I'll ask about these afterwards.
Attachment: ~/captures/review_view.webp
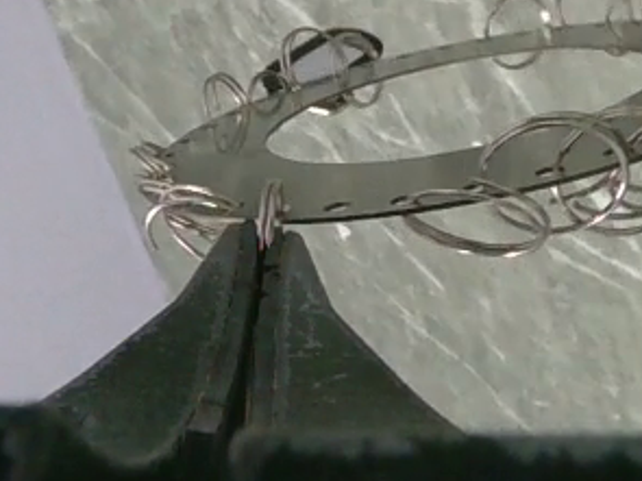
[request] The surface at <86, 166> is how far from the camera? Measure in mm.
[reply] 703
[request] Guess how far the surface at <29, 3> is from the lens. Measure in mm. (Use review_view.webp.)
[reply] 635
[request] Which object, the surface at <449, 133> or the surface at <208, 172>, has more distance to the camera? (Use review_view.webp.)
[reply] surface at <449, 133>
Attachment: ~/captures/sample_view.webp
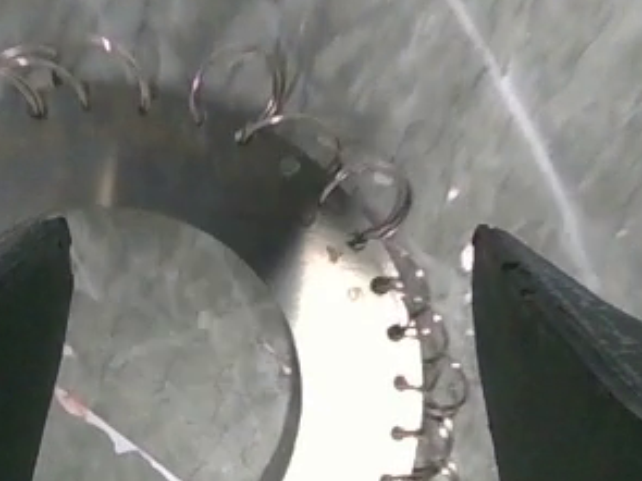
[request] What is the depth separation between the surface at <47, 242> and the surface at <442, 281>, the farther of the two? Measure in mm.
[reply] 90
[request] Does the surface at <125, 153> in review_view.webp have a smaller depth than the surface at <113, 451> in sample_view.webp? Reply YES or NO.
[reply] NO
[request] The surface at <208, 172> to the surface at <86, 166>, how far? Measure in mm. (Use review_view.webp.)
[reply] 583
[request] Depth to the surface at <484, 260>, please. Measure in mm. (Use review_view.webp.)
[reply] 429
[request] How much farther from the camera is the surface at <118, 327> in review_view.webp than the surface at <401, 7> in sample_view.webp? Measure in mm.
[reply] 551
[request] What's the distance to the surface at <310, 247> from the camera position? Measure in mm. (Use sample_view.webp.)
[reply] 221
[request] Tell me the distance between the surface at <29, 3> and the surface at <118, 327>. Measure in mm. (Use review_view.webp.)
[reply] 271
